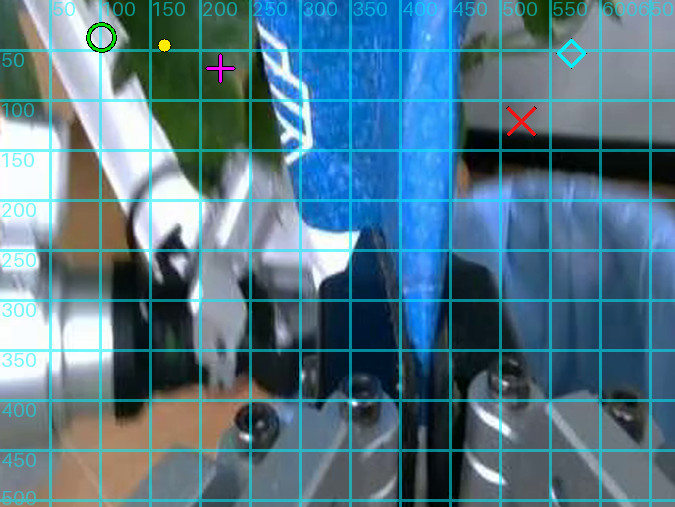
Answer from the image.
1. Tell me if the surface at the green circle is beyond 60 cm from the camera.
Yes.
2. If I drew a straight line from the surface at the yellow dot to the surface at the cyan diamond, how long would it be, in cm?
72.0
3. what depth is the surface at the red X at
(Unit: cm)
102.0
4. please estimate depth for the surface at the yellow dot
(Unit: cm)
45.9
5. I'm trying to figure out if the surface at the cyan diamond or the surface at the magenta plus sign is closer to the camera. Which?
surface at the magenta plus sign
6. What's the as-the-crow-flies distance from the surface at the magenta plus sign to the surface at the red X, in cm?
76.1
